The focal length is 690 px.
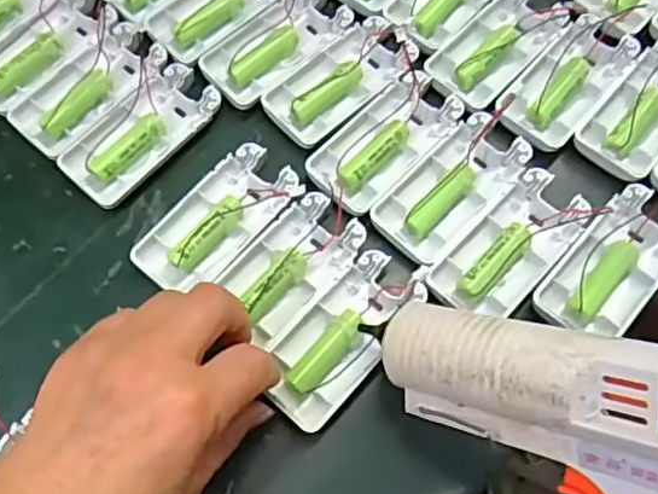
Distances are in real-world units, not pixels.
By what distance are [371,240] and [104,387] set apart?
16.8 cm

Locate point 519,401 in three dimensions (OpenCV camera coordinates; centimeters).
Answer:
(7.3, 5.9, 26.5)

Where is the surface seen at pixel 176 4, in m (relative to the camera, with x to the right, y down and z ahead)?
(-0.095, -0.152, 0.425)

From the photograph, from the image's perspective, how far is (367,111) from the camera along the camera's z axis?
1.301ft

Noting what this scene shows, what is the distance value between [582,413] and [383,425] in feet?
0.39

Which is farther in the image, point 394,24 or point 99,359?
point 394,24

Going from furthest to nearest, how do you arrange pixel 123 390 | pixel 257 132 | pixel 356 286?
1. pixel 257 132
2. pixel 356 286
3. pixel 123 390

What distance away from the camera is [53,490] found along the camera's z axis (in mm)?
248

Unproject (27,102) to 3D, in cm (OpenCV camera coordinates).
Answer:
(-17.8, -8.5, 39.7)

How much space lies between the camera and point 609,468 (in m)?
0.25

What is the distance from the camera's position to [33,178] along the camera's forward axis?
392mm

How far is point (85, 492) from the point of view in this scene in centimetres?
24.7

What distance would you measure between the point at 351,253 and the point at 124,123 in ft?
0.49

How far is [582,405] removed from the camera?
251 mm

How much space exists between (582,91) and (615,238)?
9.5cm

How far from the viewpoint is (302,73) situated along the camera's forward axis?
407mm

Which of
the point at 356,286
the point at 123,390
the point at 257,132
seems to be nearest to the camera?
the point at 123,390

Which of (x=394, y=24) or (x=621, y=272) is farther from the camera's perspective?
(x=394, y=24)

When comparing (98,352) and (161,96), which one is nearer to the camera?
(98,352)

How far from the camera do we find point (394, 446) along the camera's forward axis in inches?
13.62

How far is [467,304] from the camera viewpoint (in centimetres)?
36.2

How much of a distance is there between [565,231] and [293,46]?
0.630ft

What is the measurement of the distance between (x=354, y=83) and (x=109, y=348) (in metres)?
0.22
